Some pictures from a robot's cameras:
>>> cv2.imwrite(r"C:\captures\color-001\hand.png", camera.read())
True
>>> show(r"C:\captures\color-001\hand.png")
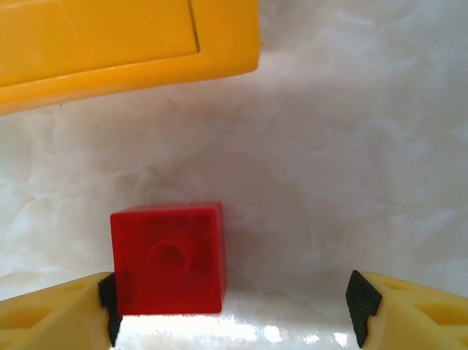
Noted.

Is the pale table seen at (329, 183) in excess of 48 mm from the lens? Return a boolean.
True
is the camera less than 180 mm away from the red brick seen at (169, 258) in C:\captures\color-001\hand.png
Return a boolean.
True
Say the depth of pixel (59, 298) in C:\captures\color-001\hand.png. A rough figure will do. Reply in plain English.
Depth: 72 mm.
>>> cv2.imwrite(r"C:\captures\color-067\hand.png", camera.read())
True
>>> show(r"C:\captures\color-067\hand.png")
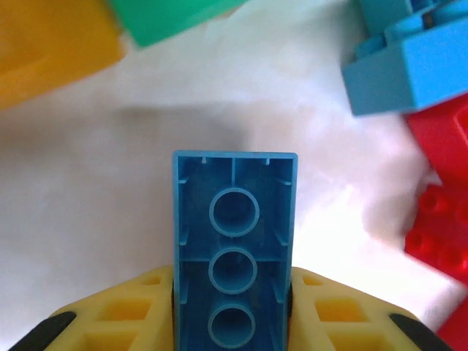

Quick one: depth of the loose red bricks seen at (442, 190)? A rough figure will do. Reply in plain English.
I'd estimate 109 mm.
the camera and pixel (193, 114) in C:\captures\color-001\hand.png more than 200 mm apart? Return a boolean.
False
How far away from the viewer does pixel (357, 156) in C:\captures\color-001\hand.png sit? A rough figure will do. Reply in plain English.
I'd say 103 mm.
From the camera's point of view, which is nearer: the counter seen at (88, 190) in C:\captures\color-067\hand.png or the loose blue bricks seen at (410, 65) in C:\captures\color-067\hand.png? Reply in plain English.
It's the loose blue bricks.
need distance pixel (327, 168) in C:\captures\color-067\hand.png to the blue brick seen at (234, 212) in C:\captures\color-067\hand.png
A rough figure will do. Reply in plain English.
roughly 46 mm
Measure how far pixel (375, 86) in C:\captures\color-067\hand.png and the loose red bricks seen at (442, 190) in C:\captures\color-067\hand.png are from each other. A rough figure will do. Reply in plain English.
The distance is about 52 mm.
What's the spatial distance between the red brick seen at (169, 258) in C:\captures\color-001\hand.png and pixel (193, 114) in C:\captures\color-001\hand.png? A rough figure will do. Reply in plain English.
52 mm or so.
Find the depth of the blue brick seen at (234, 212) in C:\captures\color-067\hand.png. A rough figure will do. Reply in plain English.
85 mm, roughly.
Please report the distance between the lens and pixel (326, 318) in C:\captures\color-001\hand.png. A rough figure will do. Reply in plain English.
The depth is 106 mm.
